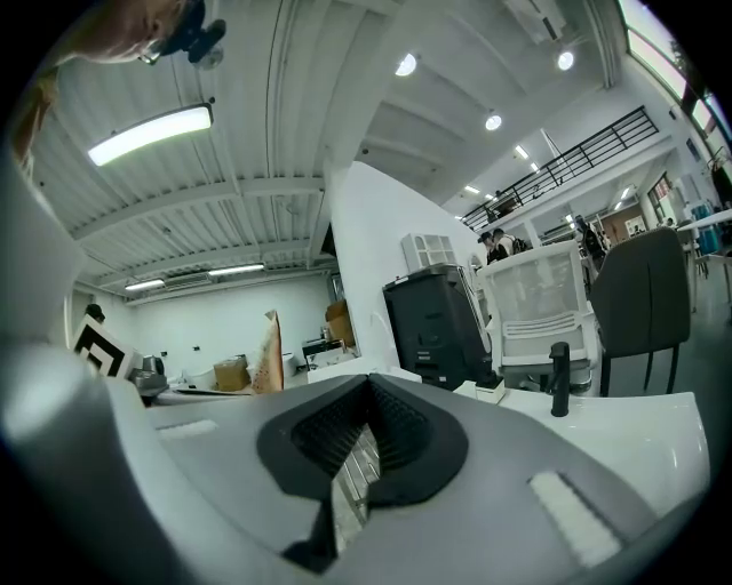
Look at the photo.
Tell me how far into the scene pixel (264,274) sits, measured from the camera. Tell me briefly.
Pixel (264,274) is at a depth of 4.15 m.

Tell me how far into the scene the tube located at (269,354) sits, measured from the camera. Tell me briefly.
The tube located at (269,354) is at a depth of 0.16 m.

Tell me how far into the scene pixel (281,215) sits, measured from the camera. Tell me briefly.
Pixel (281,215) is at a depth of 2.45 m.

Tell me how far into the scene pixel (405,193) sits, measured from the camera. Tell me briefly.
Pixel (405,193) is at a depth of 3.08 m.

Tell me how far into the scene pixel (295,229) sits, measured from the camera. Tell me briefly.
Pixel (295,229) is at a depth of 2.94 m.

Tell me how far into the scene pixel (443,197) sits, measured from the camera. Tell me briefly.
Pixel (443,197) is at a depth of 5.68 m.

